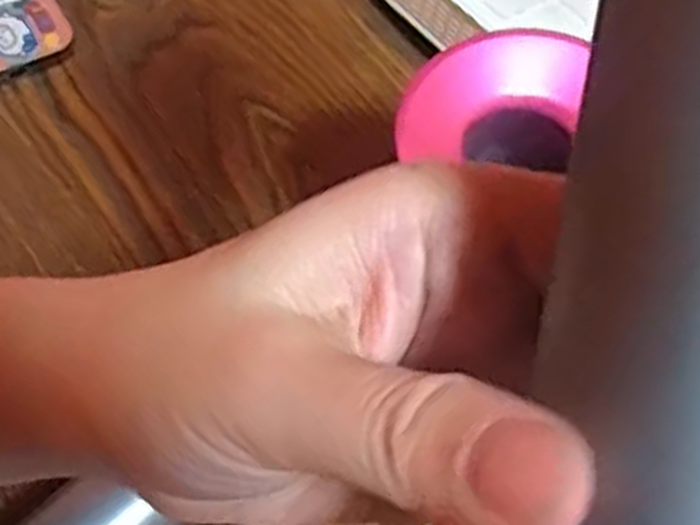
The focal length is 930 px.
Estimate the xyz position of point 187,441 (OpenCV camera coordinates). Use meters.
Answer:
(-0.025, 0.028, 0.141)

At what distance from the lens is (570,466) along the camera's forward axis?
108 mm

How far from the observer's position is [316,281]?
0.485ft

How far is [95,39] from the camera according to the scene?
1.348 ft

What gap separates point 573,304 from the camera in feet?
0.39

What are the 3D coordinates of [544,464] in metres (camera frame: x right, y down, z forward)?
(0.019, 0.022, 0.108)

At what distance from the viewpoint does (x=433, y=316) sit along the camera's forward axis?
0.481 ft

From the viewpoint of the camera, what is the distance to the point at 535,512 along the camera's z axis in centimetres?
10.8

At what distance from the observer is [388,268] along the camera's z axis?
145mm

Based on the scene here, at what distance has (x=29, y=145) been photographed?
39.4 cm

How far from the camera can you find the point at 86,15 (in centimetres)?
41.2
